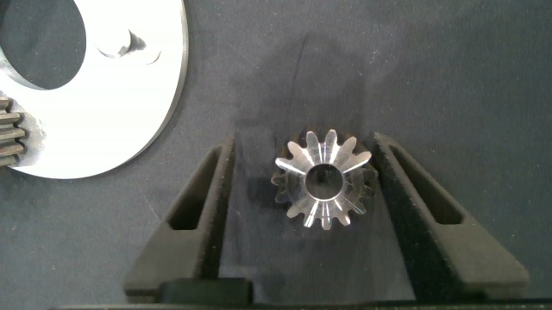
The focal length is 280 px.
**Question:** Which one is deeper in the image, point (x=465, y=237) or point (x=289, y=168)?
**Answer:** Point (x=289, y=168) is further.

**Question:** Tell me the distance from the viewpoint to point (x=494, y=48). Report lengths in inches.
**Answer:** Roughly 4.6 in.

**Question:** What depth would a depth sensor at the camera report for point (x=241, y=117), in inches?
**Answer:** That's 5.2 in.

